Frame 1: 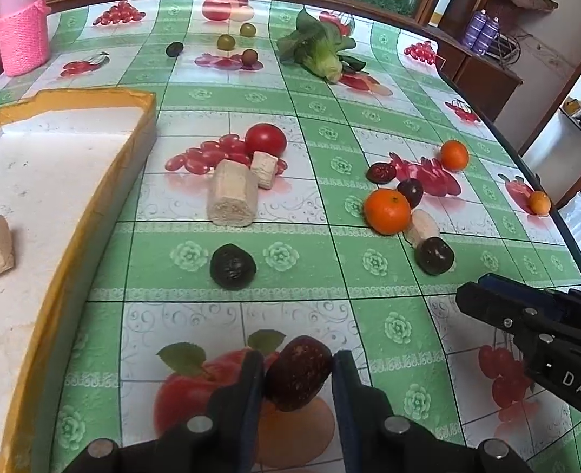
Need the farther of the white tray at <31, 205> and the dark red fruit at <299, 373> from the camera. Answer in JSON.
{"answer": "white tray"}

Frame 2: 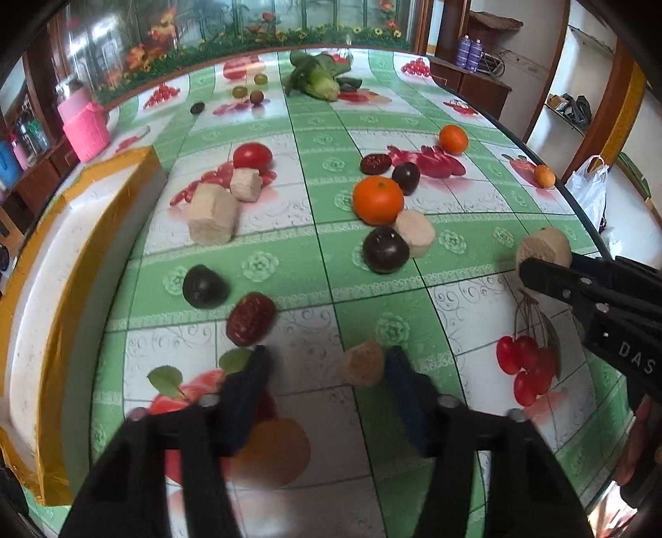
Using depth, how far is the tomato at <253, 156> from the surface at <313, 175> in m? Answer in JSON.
{"answer_m": 0.05}

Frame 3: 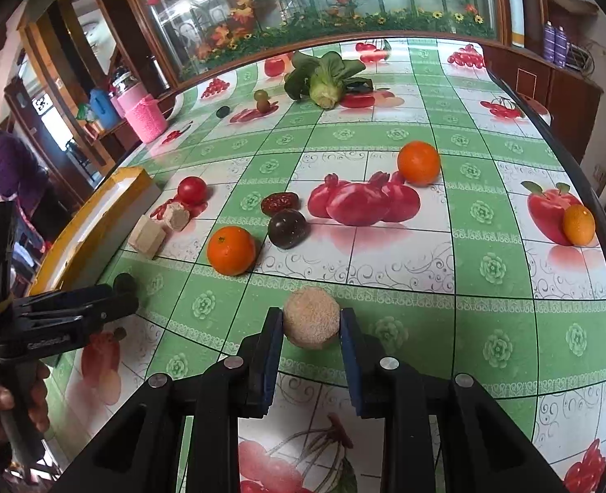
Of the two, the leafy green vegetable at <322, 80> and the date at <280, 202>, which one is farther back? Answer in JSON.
{"answer": "leafy green vegetable"}

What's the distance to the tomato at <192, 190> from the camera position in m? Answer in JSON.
{"answer_m": 0.23}

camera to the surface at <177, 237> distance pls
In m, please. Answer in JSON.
{"answer_m": 0.22}

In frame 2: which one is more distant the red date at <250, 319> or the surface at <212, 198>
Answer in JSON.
{"answer": "surface at <212, 198>"}

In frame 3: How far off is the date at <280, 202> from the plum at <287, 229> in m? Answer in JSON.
{"answer_m": 0.03}

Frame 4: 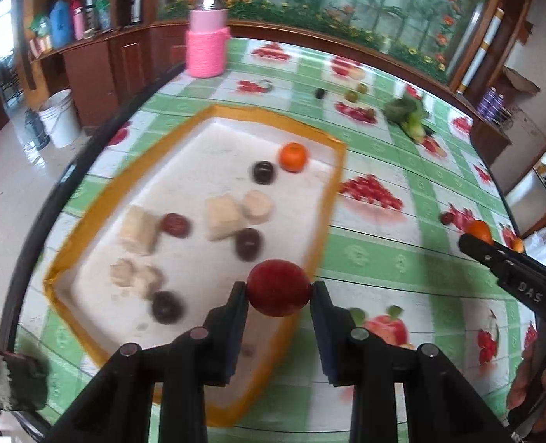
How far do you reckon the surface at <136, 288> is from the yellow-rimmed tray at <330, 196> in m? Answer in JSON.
{"answer_m": 0.18}

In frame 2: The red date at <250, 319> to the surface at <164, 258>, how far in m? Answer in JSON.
{"answer_m": 0.09}

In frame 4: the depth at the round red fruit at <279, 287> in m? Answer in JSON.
{"answer_m": 0.11}

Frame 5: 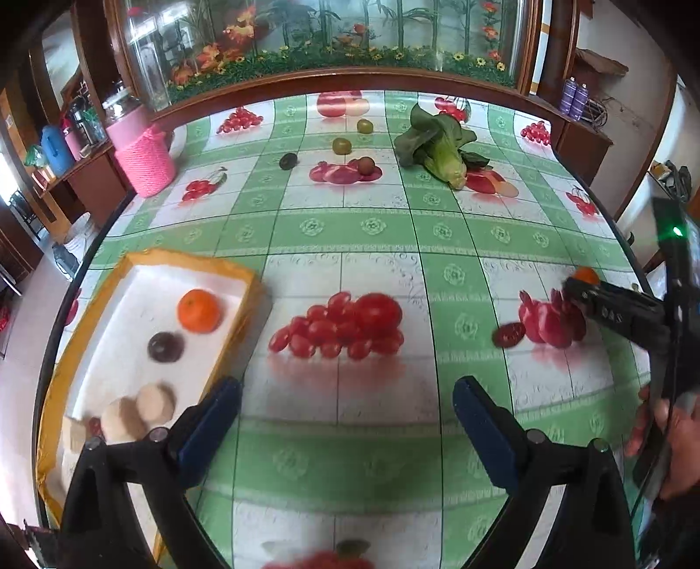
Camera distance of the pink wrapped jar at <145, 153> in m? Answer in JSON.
{"answer_m": 0.26}

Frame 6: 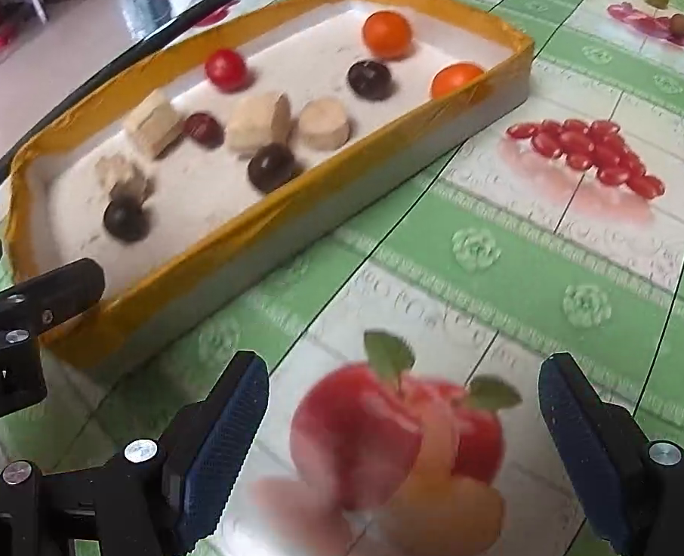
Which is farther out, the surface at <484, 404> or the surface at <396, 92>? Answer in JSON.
{"answer": "surface at <396, 92>"}

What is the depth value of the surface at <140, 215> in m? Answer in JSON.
{"answer_m": 0.24}

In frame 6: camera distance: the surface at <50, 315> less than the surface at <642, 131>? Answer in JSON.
{"answer": true}

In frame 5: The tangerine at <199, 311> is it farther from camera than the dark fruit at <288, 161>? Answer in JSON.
{"answer": false}

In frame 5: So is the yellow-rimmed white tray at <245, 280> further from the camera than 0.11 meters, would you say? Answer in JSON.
{"answer": true}

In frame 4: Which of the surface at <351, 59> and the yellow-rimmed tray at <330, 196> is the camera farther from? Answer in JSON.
{"answer": "surface at <351, 59>"}

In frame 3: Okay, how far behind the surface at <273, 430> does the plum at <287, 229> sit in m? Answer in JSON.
{"answer_m": 0.06}

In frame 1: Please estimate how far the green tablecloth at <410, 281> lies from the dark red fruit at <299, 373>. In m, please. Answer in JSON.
{"answer_m": 0.14}

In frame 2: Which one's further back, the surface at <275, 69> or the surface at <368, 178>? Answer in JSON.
{"answer": "surface at <275, 69>"}

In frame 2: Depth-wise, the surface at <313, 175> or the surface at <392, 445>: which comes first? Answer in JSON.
{"answer": "surface at <392, 445>"}

